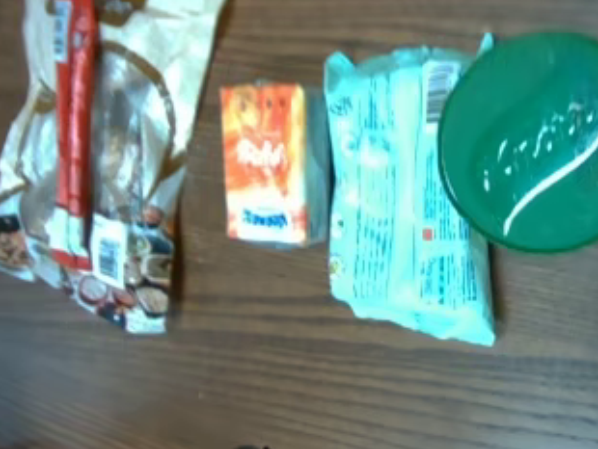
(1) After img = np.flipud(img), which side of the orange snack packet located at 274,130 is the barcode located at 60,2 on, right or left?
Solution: left
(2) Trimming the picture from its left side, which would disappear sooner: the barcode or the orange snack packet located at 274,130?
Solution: the barcode
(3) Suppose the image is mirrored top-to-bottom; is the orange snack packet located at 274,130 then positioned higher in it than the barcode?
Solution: yes
